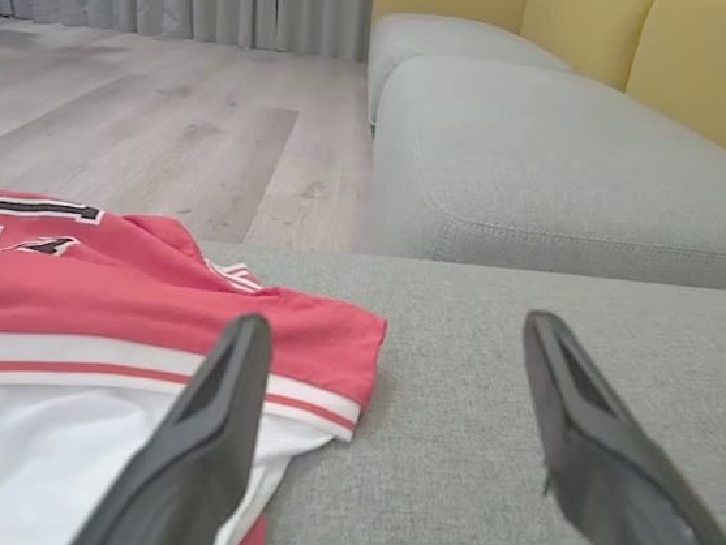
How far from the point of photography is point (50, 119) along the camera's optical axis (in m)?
1.938

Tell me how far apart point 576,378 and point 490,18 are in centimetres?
290.8

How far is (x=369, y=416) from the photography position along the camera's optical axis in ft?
0.886

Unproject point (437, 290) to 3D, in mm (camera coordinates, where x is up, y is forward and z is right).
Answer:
(-11, 393, 47)

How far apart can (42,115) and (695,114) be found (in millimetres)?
1781

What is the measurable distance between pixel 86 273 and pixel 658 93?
4.767 ft

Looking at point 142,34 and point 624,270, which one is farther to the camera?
point 142,34

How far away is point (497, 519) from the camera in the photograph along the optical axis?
0.226 metres

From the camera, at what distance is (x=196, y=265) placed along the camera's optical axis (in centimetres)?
30.5

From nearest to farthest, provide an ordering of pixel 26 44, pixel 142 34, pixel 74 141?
pixel 74 141
pixel 26 44
pixel 142 34

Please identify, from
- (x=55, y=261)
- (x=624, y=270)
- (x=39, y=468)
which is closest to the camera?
(x=39, y=468)

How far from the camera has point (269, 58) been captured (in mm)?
3312

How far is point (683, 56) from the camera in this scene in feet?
4.359

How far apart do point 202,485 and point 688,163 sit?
922mm

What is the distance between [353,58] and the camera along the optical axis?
11.782ft

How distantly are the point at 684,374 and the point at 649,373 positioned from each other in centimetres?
2.1

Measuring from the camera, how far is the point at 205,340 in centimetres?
25.5

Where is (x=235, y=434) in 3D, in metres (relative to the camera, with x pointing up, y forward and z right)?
(-0.020, 0.080, -0.016)

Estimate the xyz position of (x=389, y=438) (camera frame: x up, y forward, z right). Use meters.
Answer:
(-0.068, 0.259, 0.011)

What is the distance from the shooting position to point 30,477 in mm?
211

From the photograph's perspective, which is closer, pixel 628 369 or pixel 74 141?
pixel 628 369

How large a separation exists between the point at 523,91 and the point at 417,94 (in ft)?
0.654
